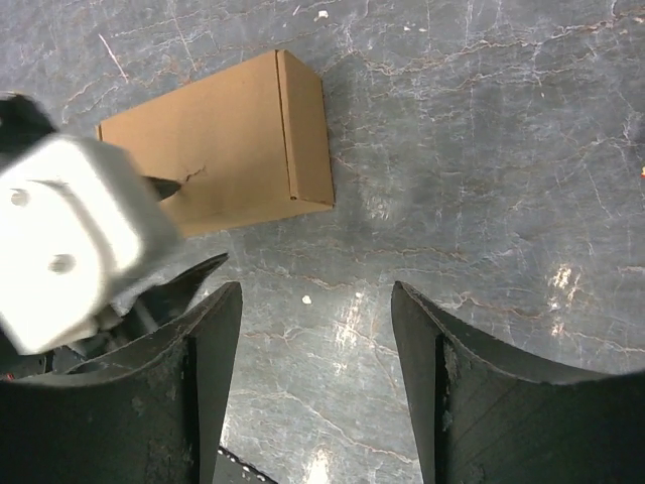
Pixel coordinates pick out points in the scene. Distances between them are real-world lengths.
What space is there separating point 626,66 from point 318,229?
195 mm

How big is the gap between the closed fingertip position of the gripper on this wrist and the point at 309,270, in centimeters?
13.8

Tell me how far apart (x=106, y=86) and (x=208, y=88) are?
0.653ft

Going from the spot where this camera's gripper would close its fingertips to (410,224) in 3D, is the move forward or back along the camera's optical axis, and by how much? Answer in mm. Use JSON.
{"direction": "forward", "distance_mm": 102}

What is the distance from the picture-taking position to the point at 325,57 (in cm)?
27.5

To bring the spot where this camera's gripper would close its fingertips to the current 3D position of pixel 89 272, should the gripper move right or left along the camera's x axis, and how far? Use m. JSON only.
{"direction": "left", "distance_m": 0.054}

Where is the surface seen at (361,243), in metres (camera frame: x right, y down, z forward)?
(0.027, 0.001, 0.268)

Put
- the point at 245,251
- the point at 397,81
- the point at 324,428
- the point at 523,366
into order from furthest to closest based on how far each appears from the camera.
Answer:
the point at 245,251 > the point at 324,428 > the point at 397,81 > the point at 523,366

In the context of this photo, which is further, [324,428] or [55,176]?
[324,428]

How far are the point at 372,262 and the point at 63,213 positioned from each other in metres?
0.197

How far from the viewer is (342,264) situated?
0.275 m

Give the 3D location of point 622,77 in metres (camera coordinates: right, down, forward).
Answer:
(0.153, -0.084, 0.198)

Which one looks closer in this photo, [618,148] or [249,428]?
[618,148]

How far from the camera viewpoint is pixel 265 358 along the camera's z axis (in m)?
0.309

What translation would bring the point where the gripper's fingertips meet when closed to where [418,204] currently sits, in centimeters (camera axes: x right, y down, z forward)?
(6.4, -4.2, 9.9)

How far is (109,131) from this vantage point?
30.8cm

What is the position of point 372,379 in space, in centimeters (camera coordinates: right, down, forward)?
(3.5, 9.3, 26.7)

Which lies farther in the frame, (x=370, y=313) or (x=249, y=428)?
(x=249, y=428)

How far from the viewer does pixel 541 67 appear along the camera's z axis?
0.703 ft

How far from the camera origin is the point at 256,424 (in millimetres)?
315

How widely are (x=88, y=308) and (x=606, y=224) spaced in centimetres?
23.4

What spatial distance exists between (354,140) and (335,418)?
0.196m

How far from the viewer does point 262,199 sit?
0.241m

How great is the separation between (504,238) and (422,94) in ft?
0.332

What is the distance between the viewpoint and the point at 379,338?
0.264 m

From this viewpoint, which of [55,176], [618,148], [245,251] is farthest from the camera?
[245,251]

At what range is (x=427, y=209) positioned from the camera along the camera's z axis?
0.246 metres
